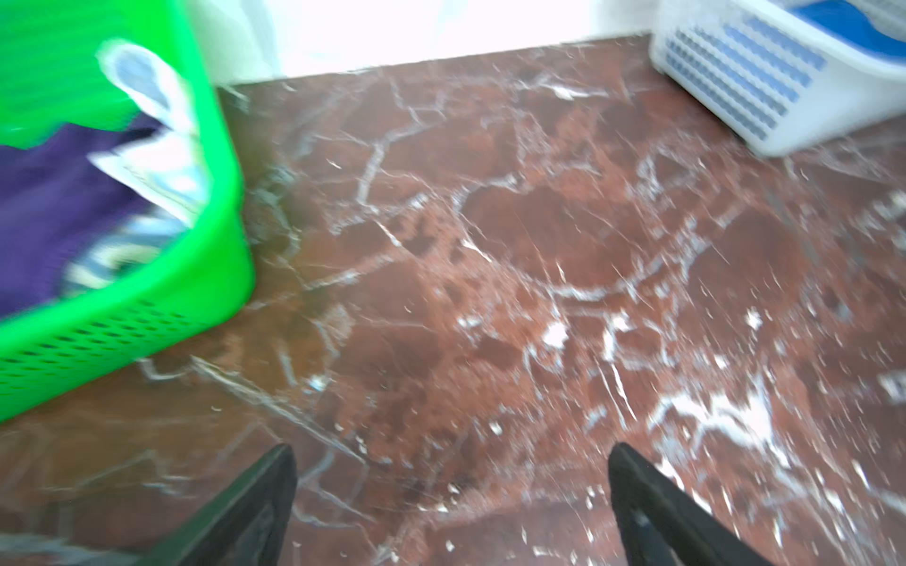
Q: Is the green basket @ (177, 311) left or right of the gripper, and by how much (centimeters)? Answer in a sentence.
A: The lateral move that lines the hand up with the green basket @ (177, 311) is 16.3 centimeters left.
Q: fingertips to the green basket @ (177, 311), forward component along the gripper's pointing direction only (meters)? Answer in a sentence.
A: The approach depth from the fingertips to the green basket @ (177, 311) is about 0.104 meters.
